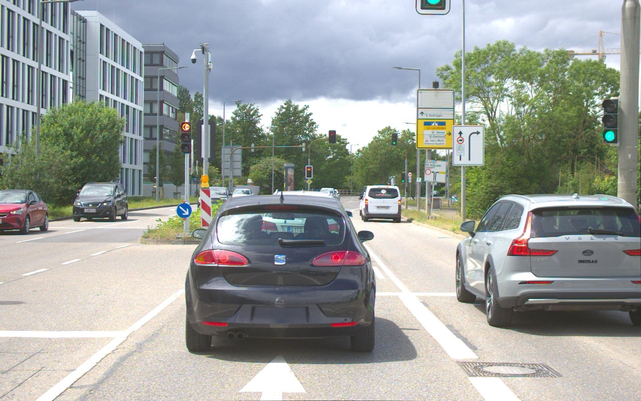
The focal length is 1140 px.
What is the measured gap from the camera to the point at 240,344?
9792 millimetres

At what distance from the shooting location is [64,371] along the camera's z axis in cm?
947

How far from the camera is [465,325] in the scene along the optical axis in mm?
13013

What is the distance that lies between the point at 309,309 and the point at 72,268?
12231mm

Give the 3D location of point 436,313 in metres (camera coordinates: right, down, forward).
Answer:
(1.47, 1.45, 14.29)

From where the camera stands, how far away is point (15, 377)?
9178 mm

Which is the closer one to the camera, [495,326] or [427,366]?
[427,366]

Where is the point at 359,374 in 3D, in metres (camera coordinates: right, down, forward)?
(0.34, 1.46, 9.44)

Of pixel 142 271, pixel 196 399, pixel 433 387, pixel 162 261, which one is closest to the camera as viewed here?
pixel 196 399

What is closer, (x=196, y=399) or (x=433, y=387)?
(x=196, y=399)

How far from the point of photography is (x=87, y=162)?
194ft

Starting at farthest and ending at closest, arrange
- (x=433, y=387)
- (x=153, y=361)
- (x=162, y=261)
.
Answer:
(x=162, y=261)
(x=153, y=361)
(x=433, y=387)

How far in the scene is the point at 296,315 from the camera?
9.63 m

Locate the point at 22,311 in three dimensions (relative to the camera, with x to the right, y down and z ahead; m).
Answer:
(-3.64, 1.41, 14.08)

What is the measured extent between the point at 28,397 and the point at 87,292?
8.14m

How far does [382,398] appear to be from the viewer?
8453 millimetres

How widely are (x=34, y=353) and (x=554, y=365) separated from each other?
15.5ft

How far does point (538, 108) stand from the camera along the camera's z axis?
3087 inches

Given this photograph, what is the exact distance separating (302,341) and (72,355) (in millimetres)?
2246

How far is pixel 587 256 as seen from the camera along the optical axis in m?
11.7

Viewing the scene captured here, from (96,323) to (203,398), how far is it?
15.6 ft

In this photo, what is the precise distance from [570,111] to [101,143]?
34.1m
